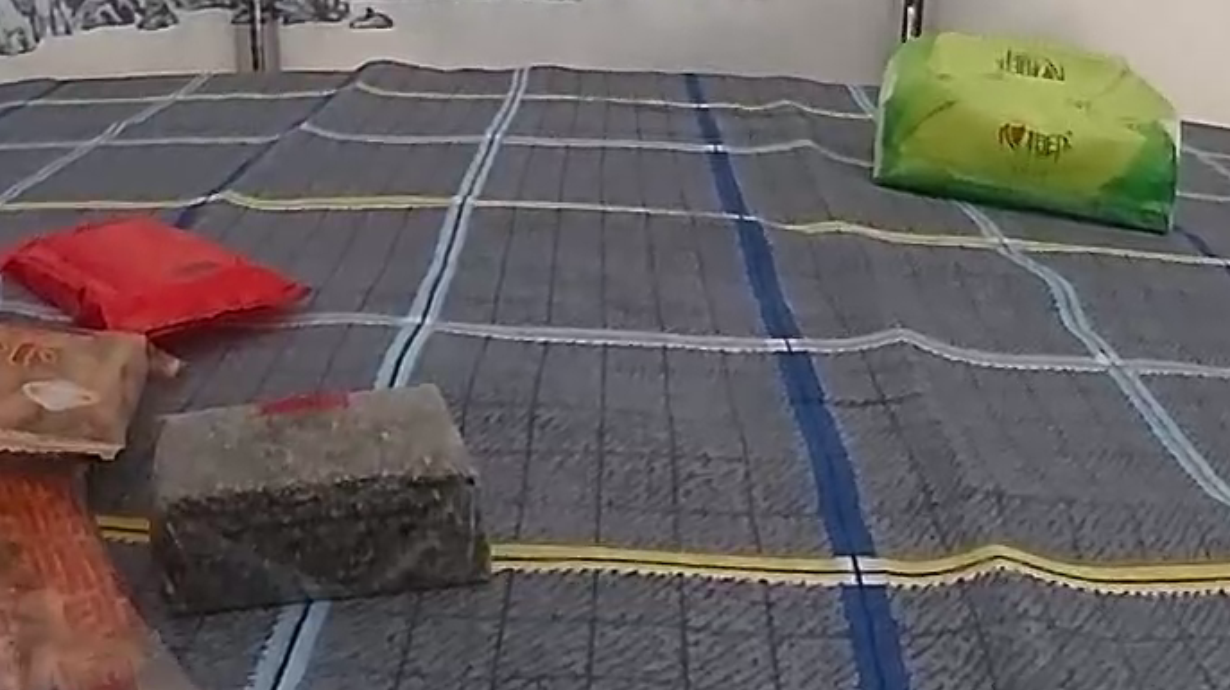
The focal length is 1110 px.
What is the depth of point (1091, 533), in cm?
21.1
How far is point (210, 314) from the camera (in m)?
0.301
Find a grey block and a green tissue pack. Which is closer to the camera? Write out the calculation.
Grey block: at (352, 495), depth ≈ 19.3 cm
Green tissue pack: at (1019, 122), depth ≈ 40.8 cm
Compare the depths: 19.3 < 40.8
Closer to the camera: grey block
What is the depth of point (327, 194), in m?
0.434
